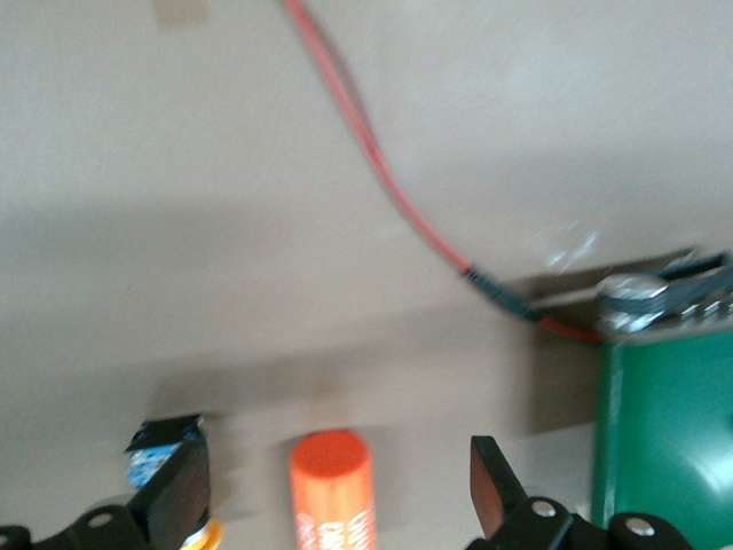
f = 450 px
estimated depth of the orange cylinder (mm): 239
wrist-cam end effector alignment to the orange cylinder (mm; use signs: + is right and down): (-10, 55)
